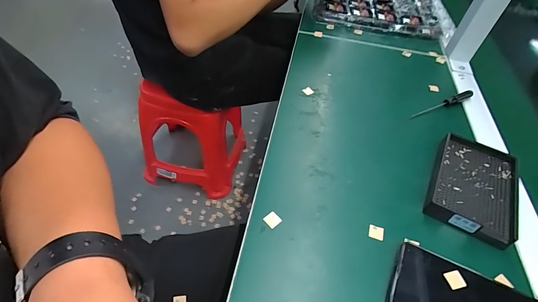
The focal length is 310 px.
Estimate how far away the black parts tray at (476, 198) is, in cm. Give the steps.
Edges: (431, 174), (518, 207)
True span across the view ≈ 11.7 cm
Span in the image = √((518 - 431)² + (207 - 174)²) = 93 px
Distance from the camera = focal length · true span / span in the image = 310 · 11.7 / 93 = 39.0 cm
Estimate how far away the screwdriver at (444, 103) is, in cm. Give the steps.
Edges: (409, 118), (473, 91)
True span across the view ≈ 11.1 cm
Span in the image = √((473 - 409)² + (118 - 91)²) = 69 px
Distance from the camera = focal length · true span / span in the image = 310 · 11.1 / 69 = 49.9 cm
